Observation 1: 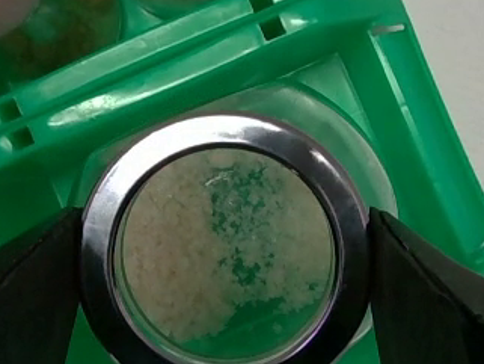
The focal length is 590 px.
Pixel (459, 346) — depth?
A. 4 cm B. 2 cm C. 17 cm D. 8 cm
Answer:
D. 8 cm
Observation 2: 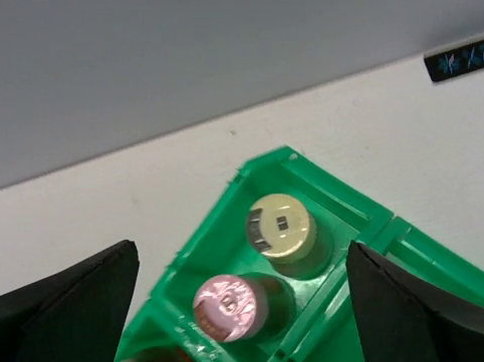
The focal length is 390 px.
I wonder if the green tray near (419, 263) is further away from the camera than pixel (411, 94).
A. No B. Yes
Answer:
A. No
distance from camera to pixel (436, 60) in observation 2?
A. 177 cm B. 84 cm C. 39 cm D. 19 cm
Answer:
C. 39 cm
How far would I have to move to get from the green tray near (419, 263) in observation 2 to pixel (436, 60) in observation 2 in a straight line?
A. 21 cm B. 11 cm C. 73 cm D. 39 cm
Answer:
A. 21 cm
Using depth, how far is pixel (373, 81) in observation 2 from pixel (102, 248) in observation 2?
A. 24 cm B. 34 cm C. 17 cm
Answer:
B. 34 cm
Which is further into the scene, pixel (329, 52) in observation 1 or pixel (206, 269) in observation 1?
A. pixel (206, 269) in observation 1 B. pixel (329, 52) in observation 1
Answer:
B. pixel (329, 52) in observation 1
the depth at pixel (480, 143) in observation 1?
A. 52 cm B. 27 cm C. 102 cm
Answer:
B. 27 cm
